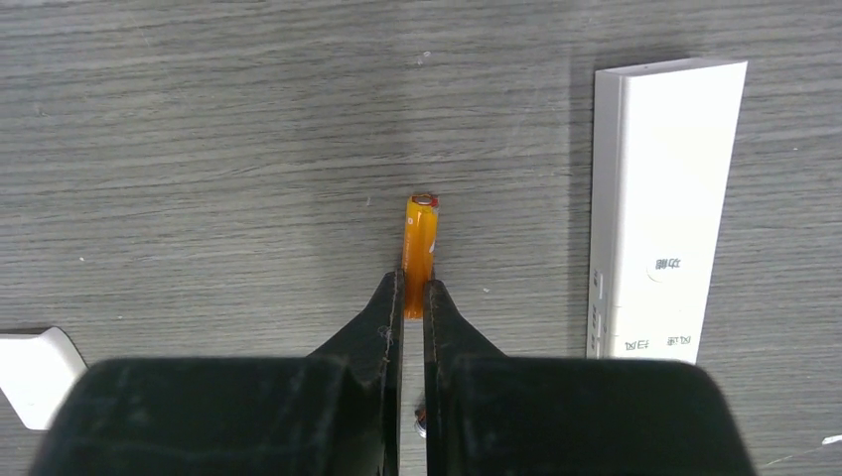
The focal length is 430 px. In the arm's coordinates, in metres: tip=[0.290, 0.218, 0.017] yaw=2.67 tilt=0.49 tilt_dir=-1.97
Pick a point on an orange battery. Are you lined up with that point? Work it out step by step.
Orange battery: pixel (422, 203)
Where the gripper would land: (415, 278)
Error right in the picture ≈ 0.002 m
Error up in the picture ≈ 0.031 m
Picture right, in the arm's axes = (cos(yaw), sin(yaw)) = (cos(2.67), sin(2.67)) = (-0.891, 0.454)
Picture up, in the arm's axes = (-sin(yaw), cos(yaw)) = (-0.454, -0.891)
Move = error right * picture right + error up * picture up = 0.002 * (-0.891, 0.454) + 0.031 * (-0.454, -0.891) = (-0.016, -0.027) m
New position = tip + move = (0.290, 0.218) + (-0.016, -0.027) = (0.274, 0.191) m
Distance to move = sqrt((-0.016)^2 + (-0.027)^2) = 0.031 m
Lined up (within 0.02 m)? 0.031 >= 0.02, so no
